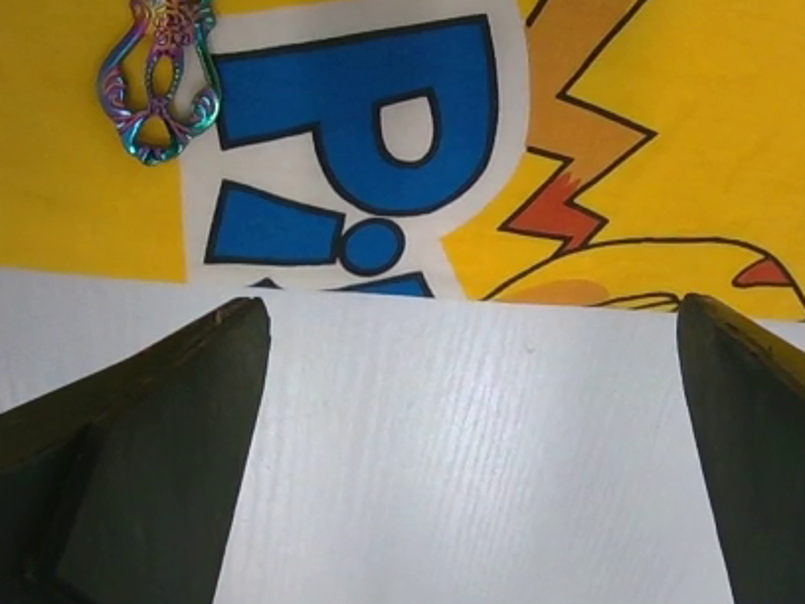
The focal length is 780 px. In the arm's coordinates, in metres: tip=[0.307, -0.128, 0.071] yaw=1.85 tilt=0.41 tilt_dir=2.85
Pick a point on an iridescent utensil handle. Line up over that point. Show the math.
Iridescent utensil handle: pixel (169, 38)
Spot straight below the gripper: (421, 185)
Error right in the picture ≈ -0.053 m
Error up in the picture ≈ 0.043 m
Picture right, in the arm's axes = (cos(yaw), sin(yaw)) = (cos(1.85), sin(1.85)) = (-0.276, 0.961)
Picture up, in the arm's axes = (-sin(yaw), cos(yaw)) = (-0.961, -0.276)
Move = error right · picture right + error up · picture up = -0.053 · (-0.276, 0.961) + 0.043 · (-0.961, -0.276) = (-0.027, -0.063) m
New position = tip + move = (0.307, -0.128) + (-0.027, -0.063) = (0.280, -0.191) m
Length of the move = √((-0.027)² + (-0.063)²) = 0.069 m
Lined up before moving (within 0.02 m)? 0.069 ≥ 0.02, so no
